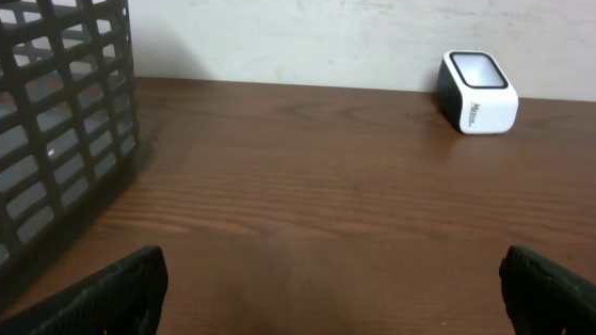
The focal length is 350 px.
Query: How would the gripper need to translate, in its own coordinates, for its tips to touch the grey basket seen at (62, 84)? Report lengths in m.
Result: To touch the grey basket, the robot must shift its gripper 0.195 m left, 0.001 m up and 0.171 m forward.
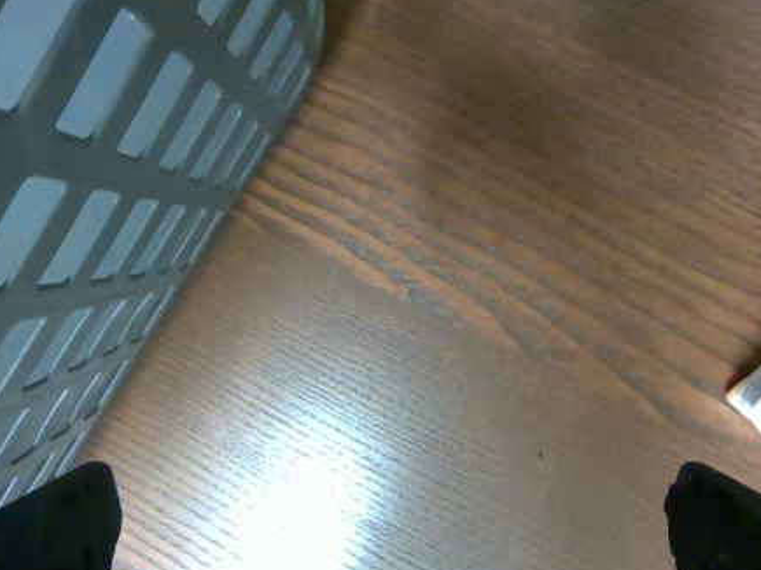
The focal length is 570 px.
Query: How would the gripper need to translate, in its own coordinates, for its tips to touch the grey basket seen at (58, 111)? Report lengths in m.
Result: To touch the grey basket, the robot must shift its gripper 0.060 m left, 0.057 m up and 0.038 m forward.
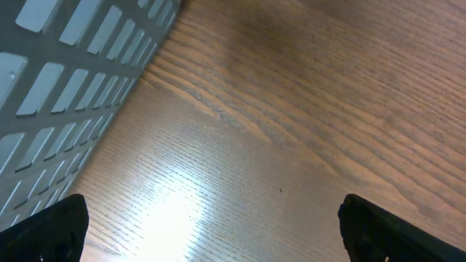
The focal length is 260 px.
Query: How would the gripper need to translate, in its own coordinates, for its tips to touch the grey basket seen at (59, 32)? Report lengths in m.
Result: To touch the grey basket, the robot must shift its gripper 0.060 m left, 0.057 m up and 0.038 m forward.
